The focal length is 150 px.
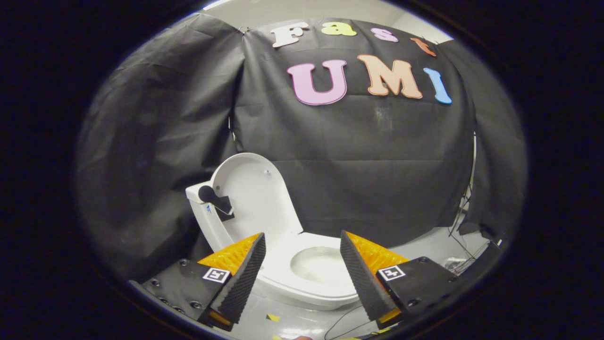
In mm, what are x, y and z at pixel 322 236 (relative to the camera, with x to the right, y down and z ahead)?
(67, 268, 553)

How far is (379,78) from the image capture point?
54.5 centimetres

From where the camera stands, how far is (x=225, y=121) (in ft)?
2.256

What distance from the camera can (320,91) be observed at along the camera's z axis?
2.165ft

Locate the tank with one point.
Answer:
(198, 198)

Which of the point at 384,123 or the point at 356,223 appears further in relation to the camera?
the point at 356,223

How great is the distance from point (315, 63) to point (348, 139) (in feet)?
1.669

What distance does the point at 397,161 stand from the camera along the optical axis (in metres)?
0.679

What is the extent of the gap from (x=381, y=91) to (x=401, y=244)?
3.570 ft

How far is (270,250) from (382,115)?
83.2cm

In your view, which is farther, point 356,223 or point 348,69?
point 356,223

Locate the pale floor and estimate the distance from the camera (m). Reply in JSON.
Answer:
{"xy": [424, 248], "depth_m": 0.711}

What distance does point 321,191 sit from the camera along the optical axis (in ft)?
2.617

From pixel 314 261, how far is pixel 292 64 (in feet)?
3.591

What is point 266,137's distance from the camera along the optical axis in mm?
779

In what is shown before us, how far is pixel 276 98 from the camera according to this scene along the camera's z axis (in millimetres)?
725

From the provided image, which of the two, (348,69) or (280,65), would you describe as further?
(280,65)

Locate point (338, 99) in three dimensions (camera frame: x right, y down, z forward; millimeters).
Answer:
(157, -425, 655)

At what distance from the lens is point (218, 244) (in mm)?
378
